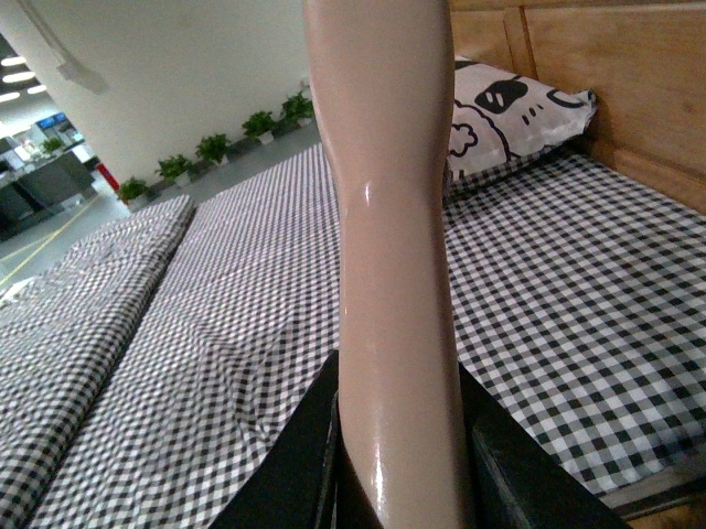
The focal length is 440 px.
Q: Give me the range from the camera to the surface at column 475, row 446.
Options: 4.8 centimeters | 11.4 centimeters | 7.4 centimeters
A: 7.4 centimeters
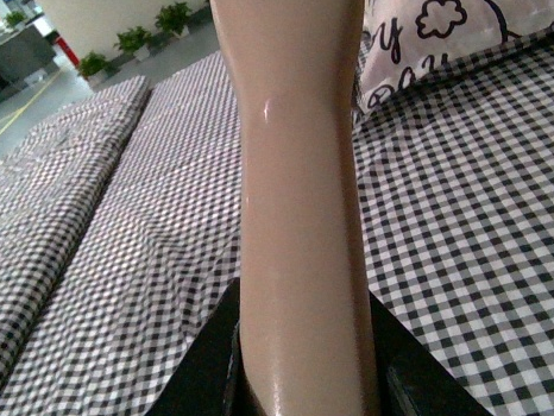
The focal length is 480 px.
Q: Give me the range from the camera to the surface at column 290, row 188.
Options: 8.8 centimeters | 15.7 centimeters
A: 8.8 centimeters
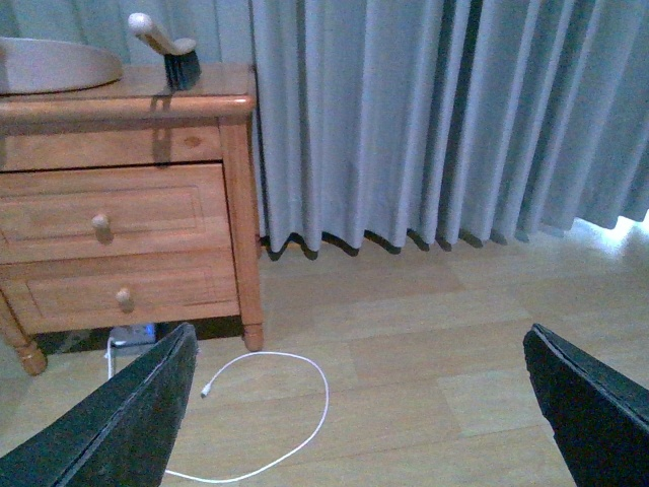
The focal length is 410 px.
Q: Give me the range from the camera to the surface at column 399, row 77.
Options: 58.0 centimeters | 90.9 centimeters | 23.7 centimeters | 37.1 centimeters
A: 90.9 centimeters
